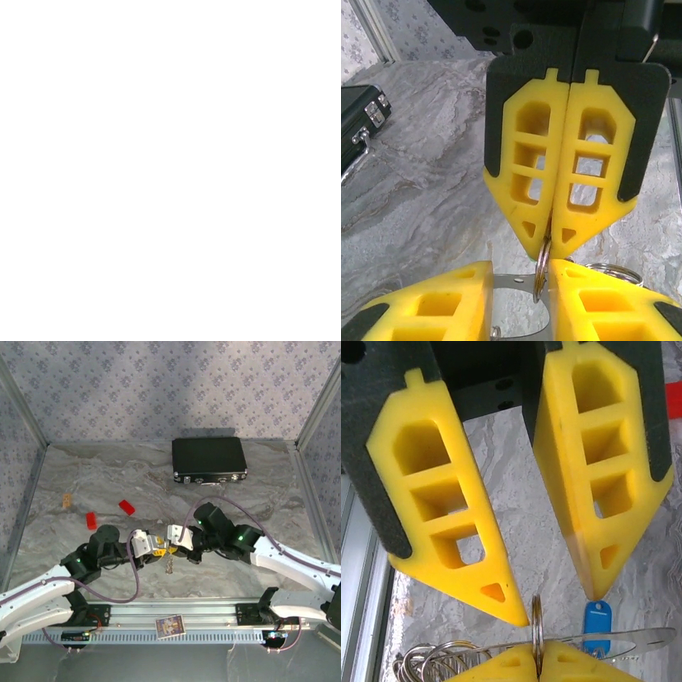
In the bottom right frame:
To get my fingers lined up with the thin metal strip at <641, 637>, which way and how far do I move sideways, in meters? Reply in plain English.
For the fingers to line up with the thin metal strip at <641, 637>, the hand should shift 0.086 m right.
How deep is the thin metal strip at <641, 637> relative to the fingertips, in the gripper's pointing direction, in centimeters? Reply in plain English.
The forward offset of the thin metal strip at <641, 637> from the gripper's fingertips along the tool axis is 13.2 cm.
